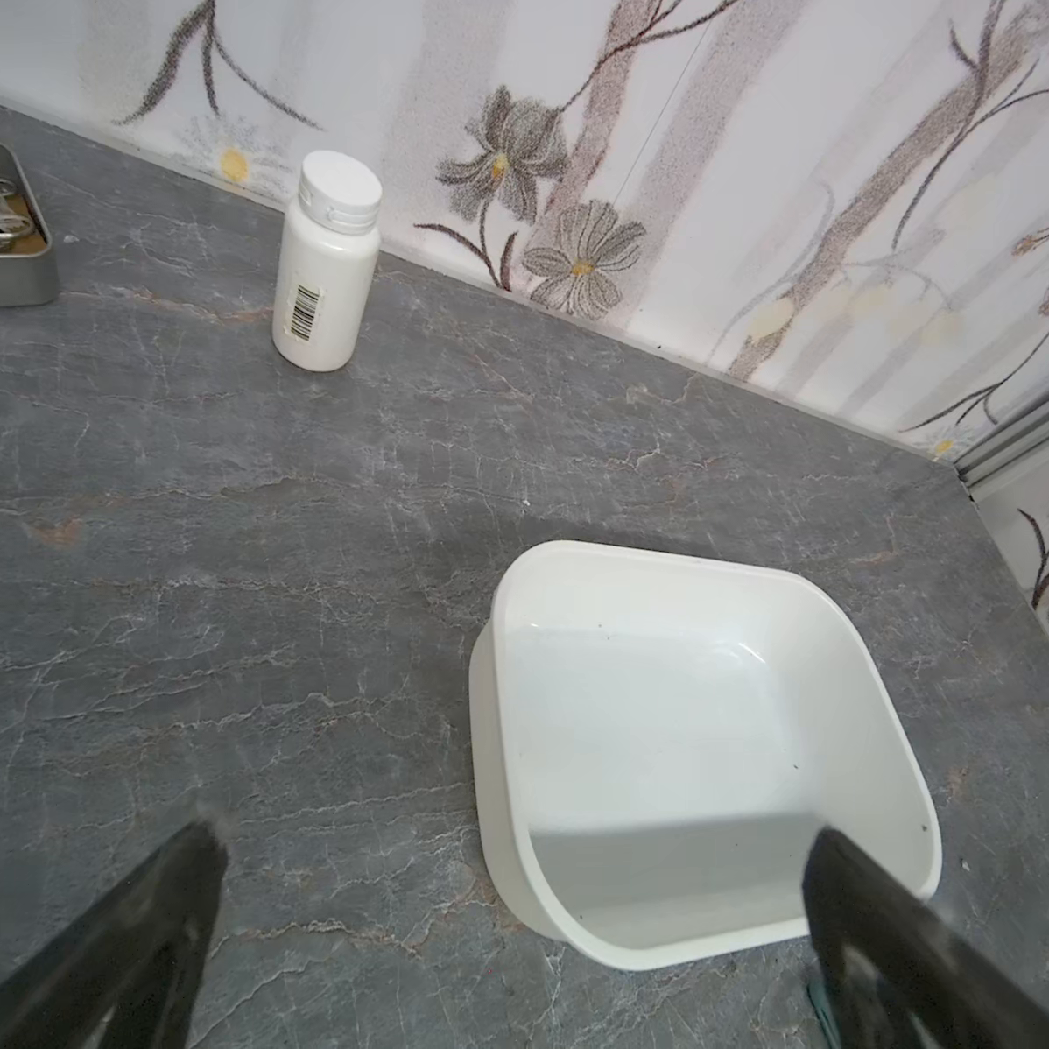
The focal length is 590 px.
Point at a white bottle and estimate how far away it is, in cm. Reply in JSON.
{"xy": [329, 241], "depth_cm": 30.3}
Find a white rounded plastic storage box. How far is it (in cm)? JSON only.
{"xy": [686, 722], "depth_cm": 34.2}
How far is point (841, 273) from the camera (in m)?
0.544
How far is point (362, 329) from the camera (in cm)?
39.7
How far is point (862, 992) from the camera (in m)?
0.077
